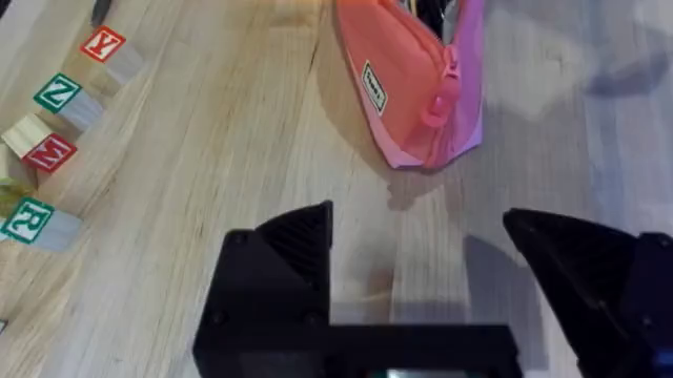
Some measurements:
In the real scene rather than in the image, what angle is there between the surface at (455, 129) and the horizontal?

70°.

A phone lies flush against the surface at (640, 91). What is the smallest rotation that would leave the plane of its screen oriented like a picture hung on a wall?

90°.

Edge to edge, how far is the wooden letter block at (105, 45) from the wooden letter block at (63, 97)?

24 mm.

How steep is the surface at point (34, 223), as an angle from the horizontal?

4°.

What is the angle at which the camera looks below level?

68°.

